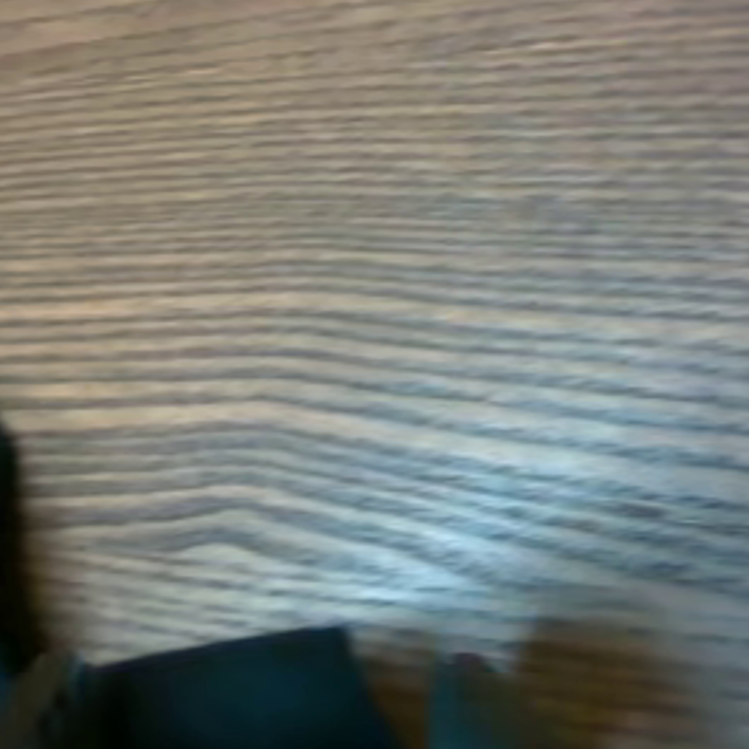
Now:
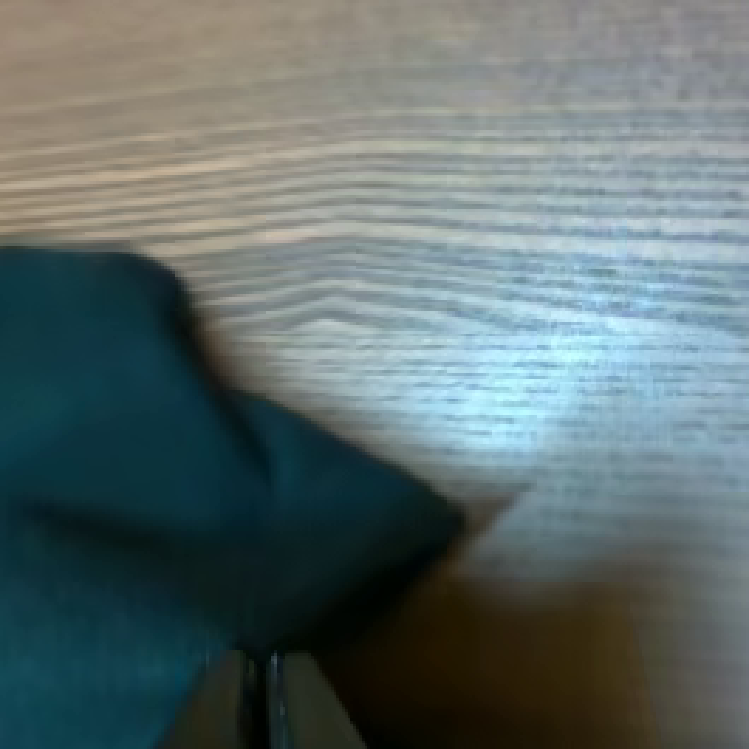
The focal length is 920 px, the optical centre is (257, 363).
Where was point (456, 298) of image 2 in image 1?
[418, 530]
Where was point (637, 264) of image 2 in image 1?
[695, 504]
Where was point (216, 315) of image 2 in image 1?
[67, 520]
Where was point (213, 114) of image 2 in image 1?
[100, 240]
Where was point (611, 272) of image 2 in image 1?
[656, 514]
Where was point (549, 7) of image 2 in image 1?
[566, 129]
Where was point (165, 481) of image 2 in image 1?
out of view
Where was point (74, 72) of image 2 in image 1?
out of view
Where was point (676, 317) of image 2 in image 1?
out of view
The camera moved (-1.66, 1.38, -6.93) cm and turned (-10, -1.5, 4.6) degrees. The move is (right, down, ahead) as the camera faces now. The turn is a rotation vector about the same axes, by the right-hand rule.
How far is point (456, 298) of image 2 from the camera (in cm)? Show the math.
Same point in image 1: (418, 530)
Lens distortion: small
Without the rotation = (418, 530) rotated by (10, 1.5, -4.6) degrees = (447, 354)
Disparity in y = 354 - 298 = 56 px
Pixels from centre = 354 - 363 = -9 px
Depth = (focal length · move down - pixels from centre · move ahead) / disparity = (920 · 1.38 - (-9) · (-6.93)) / 56 = (1269.6 - 62.37) / 56 = 1207.23 / 56 = 21.6 cm
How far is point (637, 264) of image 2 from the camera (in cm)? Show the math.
Same point in image 1: (695, 504)
Lens distortion: small
Without the rotation = (695, 504) rotated by (10, 1.5, -4.6) degrees = (725, 307)
Disparity in x = 725 - 637 = 88 px
Pixels from centre = 725 - 257 = 468 px
Depth = (focal length · move right - pixels from centre · move ahead) / disparity = (920 · (-1.66) - 468 · (-6.93)) / 88 = (-1527.2 - (-3243.24)) / 88 = 1716.04 / 88 = 19.5 cm
